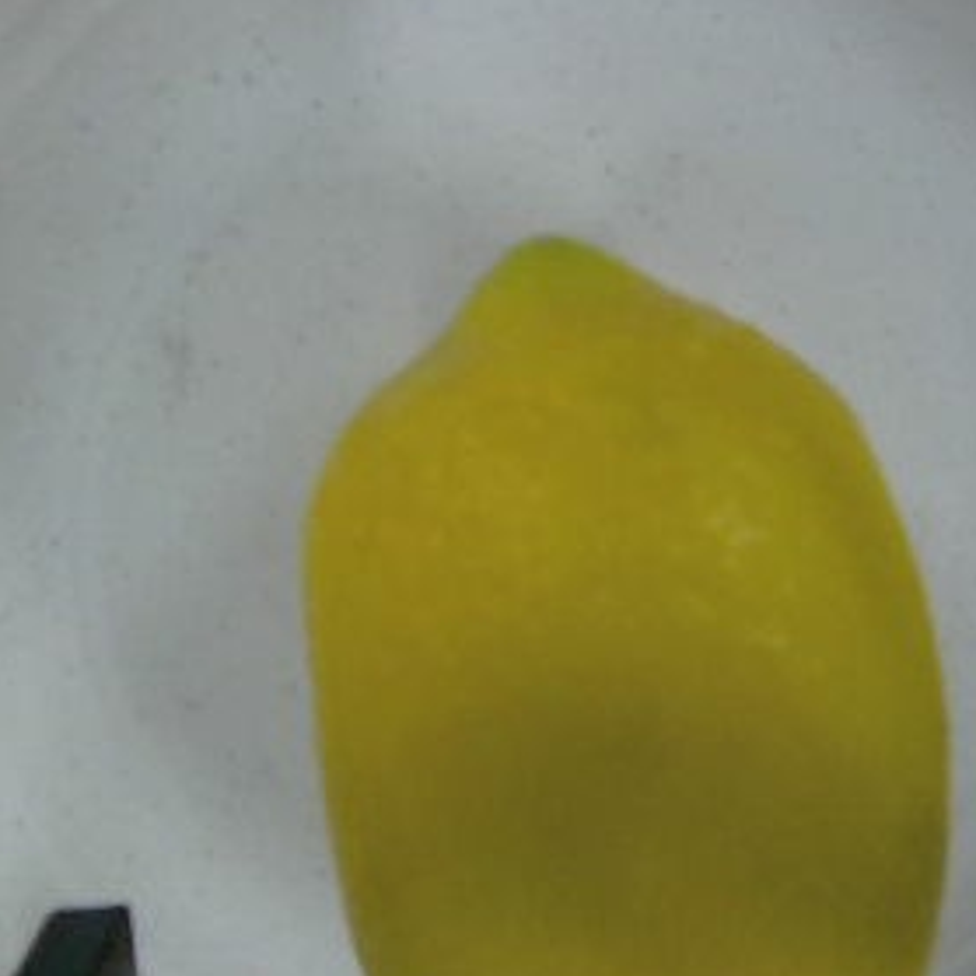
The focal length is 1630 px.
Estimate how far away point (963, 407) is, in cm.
19.2
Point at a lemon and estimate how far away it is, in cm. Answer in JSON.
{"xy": [627, 690], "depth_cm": 13.1}
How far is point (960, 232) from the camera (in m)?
0.187
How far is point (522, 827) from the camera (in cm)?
13.5
